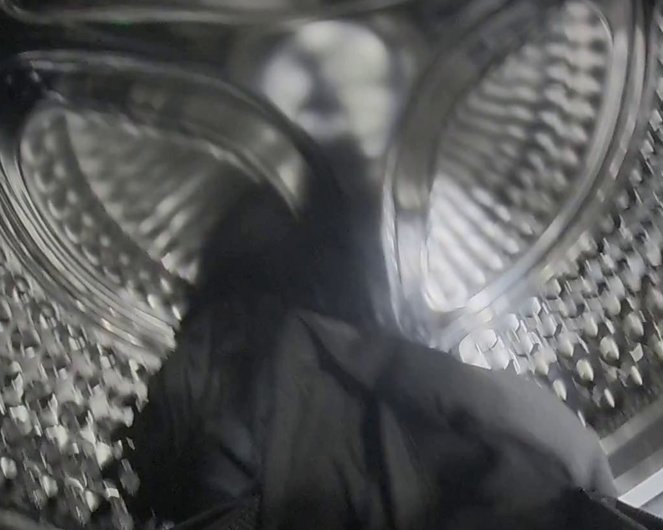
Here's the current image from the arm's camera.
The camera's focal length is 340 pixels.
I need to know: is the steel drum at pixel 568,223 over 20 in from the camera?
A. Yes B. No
B. No
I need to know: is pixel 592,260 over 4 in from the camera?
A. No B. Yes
B. Yes
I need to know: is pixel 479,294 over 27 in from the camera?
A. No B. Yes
A. No
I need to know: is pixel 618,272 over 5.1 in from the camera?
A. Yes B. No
A. Yes
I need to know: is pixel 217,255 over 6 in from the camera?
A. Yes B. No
A. Yes
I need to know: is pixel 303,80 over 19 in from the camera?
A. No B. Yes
A. No
